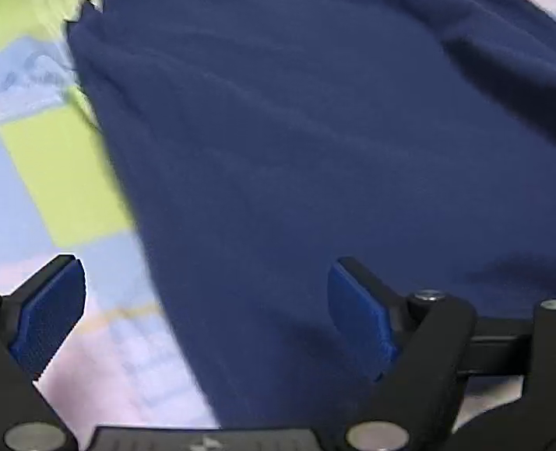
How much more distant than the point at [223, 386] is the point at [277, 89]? 6 in
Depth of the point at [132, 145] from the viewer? 13 in
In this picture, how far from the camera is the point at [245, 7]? 19 in
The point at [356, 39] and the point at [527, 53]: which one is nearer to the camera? the point at [527, 53]
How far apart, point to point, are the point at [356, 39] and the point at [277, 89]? 4 in
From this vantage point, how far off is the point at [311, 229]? 11 in
